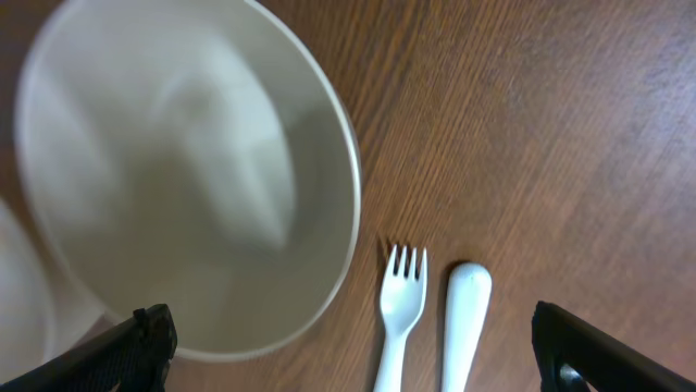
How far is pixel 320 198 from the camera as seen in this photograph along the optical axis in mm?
205

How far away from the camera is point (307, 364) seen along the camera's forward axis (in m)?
0.237

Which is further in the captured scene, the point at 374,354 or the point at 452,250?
the point at 374,354

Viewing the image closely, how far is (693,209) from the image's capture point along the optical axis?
15.9cm

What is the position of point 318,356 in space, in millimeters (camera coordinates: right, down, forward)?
(-18, 107, 234)

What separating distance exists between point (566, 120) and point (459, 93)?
0.050 meters

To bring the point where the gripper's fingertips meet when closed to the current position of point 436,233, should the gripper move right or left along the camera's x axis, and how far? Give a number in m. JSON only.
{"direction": "right", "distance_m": 0.050}

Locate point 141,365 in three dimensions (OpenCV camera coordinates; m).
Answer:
(-0.047, 0.040, 0.081)

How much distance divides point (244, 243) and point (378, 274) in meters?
0.088

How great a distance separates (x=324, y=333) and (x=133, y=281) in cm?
11.7

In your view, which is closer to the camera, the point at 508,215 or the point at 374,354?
the point at 508,215

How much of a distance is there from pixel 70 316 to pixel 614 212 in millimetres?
316

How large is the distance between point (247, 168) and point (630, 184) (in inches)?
7.80

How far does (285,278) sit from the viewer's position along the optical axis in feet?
0.664

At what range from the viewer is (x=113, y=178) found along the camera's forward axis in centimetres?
19.9

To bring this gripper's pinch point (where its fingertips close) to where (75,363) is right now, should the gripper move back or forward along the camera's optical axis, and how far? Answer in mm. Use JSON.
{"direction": "back", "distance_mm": 31}

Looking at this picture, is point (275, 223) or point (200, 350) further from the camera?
point (275, 223)

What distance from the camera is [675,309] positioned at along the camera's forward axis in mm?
171

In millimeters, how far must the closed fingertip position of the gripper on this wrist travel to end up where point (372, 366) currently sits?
151

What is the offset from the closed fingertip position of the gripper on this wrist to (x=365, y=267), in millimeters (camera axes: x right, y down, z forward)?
(13, 8, 113)

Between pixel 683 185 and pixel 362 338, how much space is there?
18.1cm

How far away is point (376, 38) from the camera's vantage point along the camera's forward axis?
0.176 meters

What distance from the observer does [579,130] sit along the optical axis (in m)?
0.163

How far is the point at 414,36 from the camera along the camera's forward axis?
17.1 cm

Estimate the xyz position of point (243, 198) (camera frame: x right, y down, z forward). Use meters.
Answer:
(-0.063, 0.002, 0.218)
